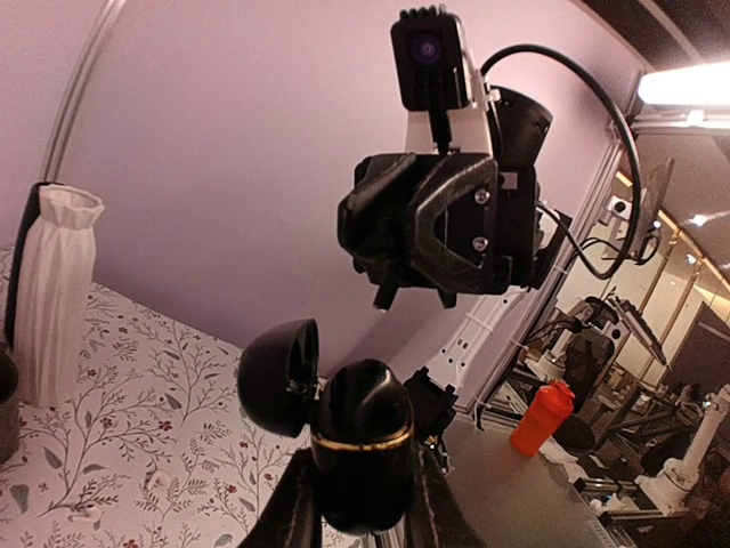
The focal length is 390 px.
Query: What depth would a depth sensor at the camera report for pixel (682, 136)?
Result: ~19.6 inches
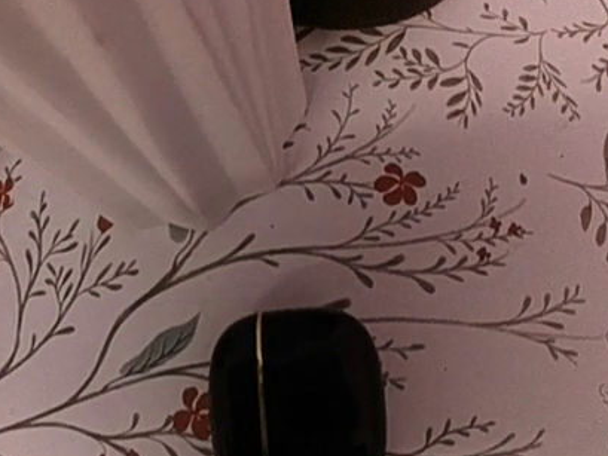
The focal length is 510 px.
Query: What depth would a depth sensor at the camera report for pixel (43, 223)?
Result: ~6.1 inches
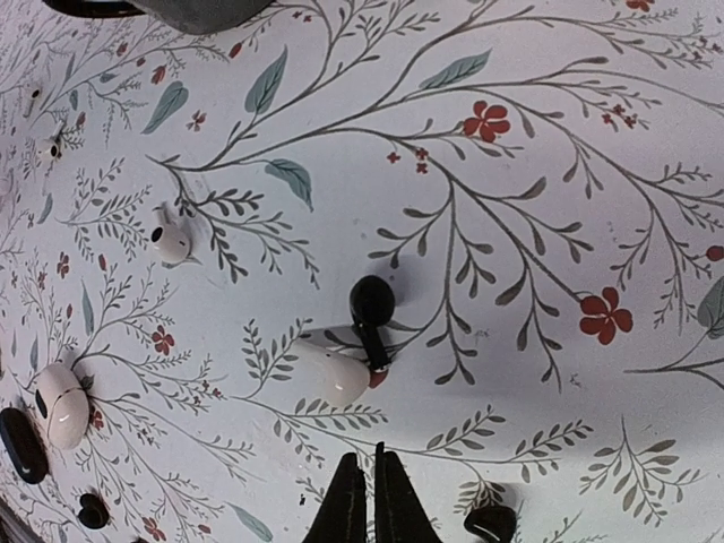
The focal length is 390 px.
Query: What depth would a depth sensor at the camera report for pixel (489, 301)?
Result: ~4.7 inches
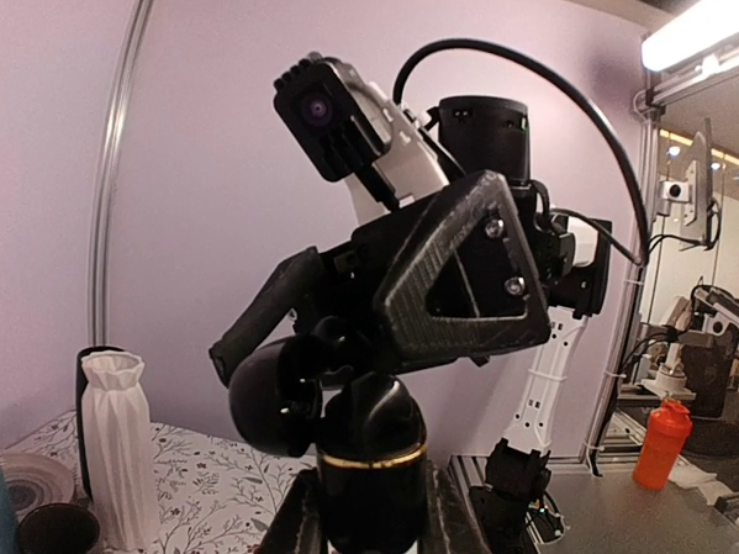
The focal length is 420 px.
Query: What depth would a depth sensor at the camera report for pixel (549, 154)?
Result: ~26.9 inches
